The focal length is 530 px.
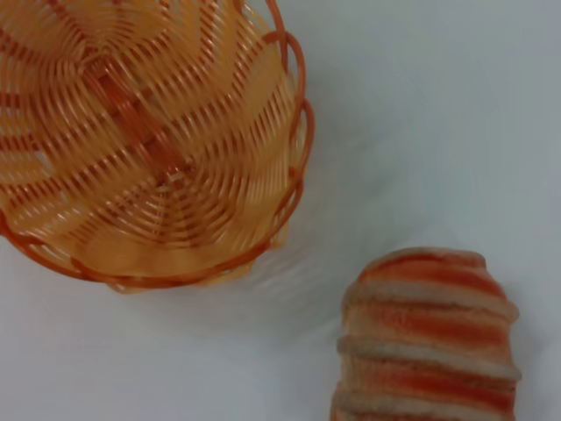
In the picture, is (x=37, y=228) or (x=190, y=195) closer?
(x=37, y=228)

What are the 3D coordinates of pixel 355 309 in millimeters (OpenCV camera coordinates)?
(24, 34, 185)

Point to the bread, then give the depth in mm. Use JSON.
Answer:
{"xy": [425, 338], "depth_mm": 170}

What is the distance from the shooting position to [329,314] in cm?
21.3

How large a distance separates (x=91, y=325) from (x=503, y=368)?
0.504 feet

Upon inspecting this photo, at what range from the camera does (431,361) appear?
0.545ft

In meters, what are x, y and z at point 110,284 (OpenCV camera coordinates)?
(-0.058, 0.024, 0.177)

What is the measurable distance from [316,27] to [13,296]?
18.5cm

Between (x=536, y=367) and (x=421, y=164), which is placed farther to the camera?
(x=421, y=164)

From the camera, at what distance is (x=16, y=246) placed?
6.95 inches

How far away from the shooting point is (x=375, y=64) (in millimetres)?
256

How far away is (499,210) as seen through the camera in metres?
0.226

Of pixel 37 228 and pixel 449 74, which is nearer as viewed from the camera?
pixel 37 228

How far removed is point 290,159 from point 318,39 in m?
0.091

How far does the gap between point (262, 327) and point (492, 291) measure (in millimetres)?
87

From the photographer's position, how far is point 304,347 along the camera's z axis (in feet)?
0.683

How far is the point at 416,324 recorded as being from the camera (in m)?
0.173

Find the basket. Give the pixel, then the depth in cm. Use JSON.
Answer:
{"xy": [150, 140], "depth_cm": 22.8}

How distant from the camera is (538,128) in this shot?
24.0 cm
